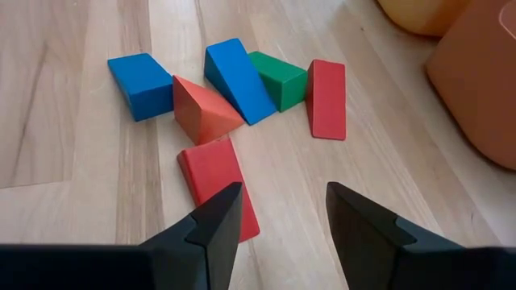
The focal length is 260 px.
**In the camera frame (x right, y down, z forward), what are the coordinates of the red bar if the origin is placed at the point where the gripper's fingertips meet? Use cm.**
(4.3, -5.6, 9.8)

